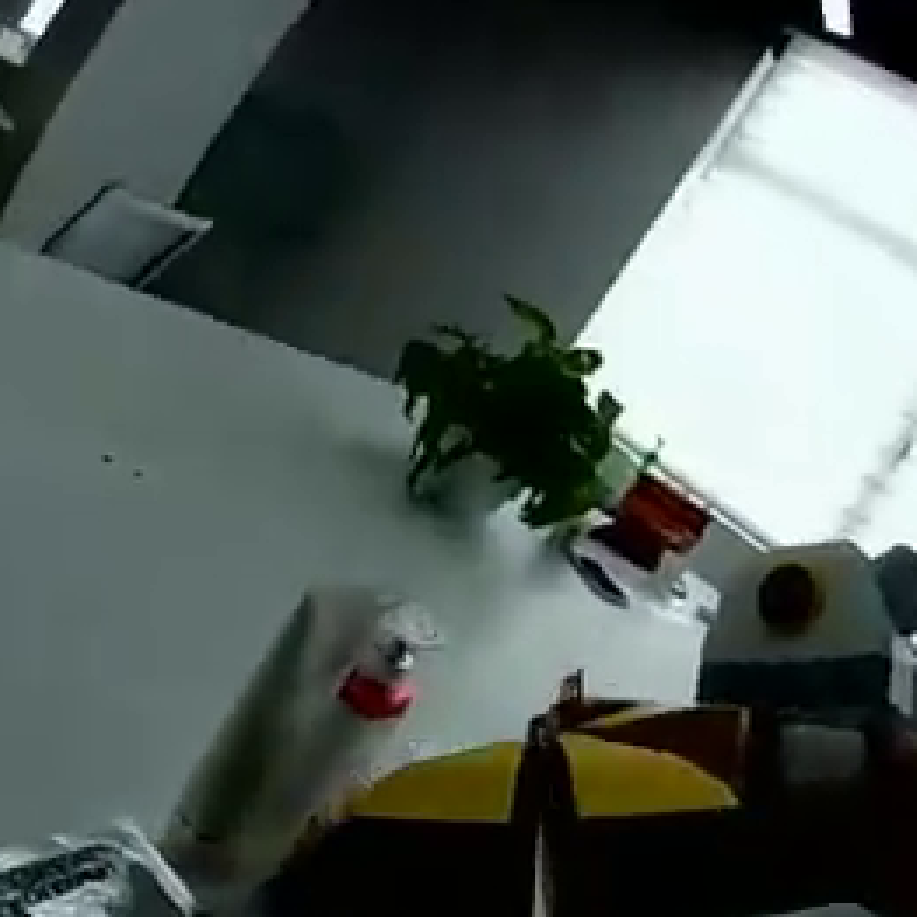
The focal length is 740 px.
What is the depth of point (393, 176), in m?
3.14
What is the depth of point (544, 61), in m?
2.99
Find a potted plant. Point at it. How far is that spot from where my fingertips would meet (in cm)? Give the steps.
Where the fingertips would meet: pixel (495, 686), depth ≈ 12.4 cm
Potted plant: pixel (512, 421), depth ≈ 108.6 cm
Forward = object depth − fingertip depth = 108.6 − 12.4 = 96.2 cm
Right of the fingertips ≈ 0.7 cm
Down from the fingertips ≈ -2.1 cm
Straight-line distance = √(forward² + right² + down²) = √(96.2² + 0.7² + (-2.1)²) = 96.2 cm
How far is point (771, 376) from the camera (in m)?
2.49
